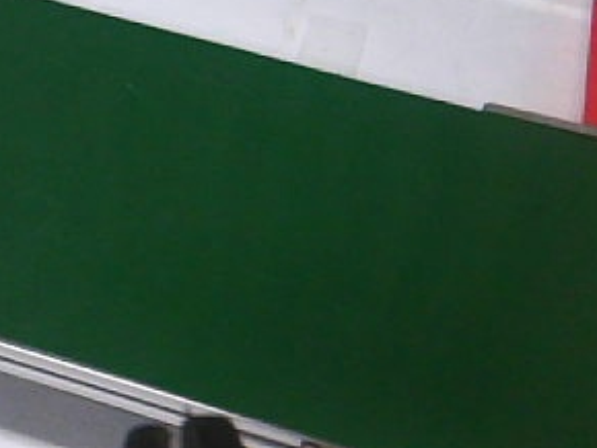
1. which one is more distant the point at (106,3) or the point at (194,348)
The point at (106,3) is further away.
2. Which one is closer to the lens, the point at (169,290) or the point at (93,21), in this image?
The point at (169,290) is closer.
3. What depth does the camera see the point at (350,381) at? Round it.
Roughly 32 centimetres from the viewpoint.
